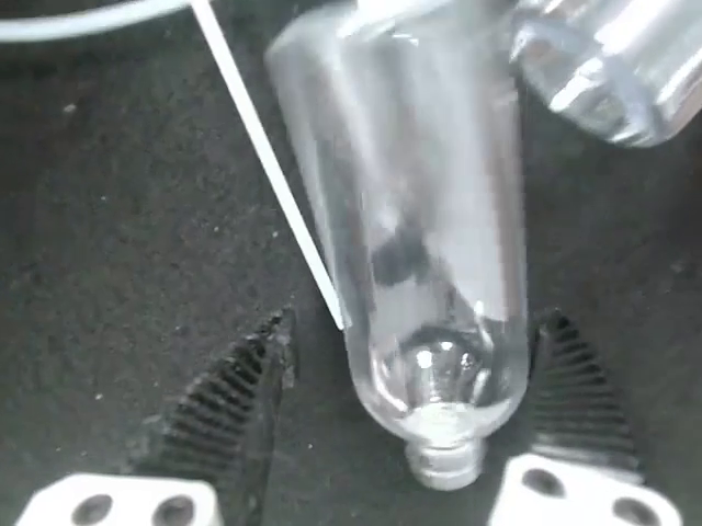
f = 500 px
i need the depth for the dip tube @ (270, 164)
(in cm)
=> 12.6
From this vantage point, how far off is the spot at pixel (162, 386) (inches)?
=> 5.6
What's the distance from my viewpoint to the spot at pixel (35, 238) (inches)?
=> 5.0
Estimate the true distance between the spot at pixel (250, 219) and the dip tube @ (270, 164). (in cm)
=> 1.5
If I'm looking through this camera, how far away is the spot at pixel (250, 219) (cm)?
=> 13.0
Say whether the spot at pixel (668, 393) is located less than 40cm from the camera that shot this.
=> Yes.
